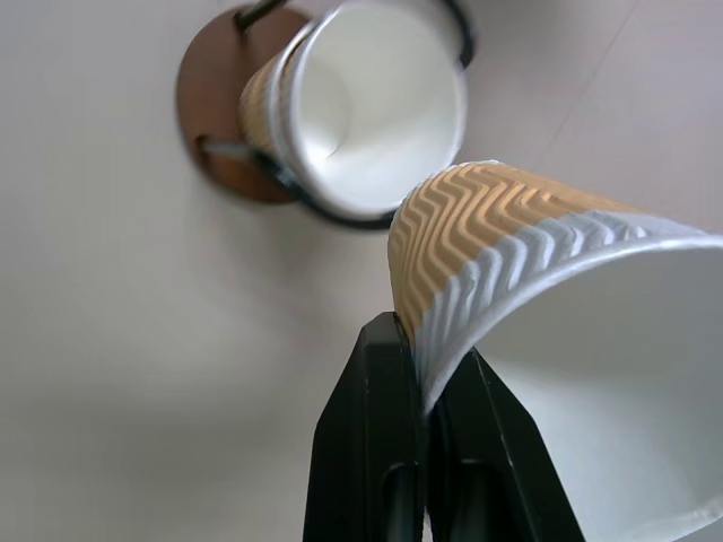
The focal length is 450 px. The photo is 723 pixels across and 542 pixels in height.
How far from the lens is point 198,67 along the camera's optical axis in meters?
0.25

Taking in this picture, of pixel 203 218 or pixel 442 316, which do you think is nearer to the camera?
pixel 442 316

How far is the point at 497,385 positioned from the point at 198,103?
0.24 meters

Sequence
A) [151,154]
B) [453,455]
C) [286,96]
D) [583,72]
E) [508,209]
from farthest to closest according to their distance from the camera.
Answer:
1. [583,72]
2. [151,154]
3. [286,96]
4. [508,209]
5. [453,455]

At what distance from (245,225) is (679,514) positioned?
0.25m

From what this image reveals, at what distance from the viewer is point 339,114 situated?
9.72 inches

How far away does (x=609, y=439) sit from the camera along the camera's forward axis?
10.4 cm

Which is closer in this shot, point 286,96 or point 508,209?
point 508,209

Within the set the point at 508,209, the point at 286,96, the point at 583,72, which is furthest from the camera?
the point at 583,72

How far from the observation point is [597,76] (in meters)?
0.40

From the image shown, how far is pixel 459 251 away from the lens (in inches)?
3.01

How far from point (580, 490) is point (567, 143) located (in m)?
0.37

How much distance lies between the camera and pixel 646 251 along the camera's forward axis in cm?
6.2

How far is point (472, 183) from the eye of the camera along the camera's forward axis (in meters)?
0.10

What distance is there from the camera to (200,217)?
0.891 ft

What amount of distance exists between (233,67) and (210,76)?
0.01 meters

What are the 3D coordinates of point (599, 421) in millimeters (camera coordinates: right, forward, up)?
(58, 106, -36)

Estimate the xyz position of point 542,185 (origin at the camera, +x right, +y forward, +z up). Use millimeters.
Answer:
(37, 88, 17)

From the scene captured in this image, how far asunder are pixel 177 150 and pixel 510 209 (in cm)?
22.6

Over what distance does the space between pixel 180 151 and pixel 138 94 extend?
36mm

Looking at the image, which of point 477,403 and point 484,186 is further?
point 484,186

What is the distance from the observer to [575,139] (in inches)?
15.97

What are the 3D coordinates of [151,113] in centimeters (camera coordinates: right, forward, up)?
(-11.2, 24.6, 8.7)
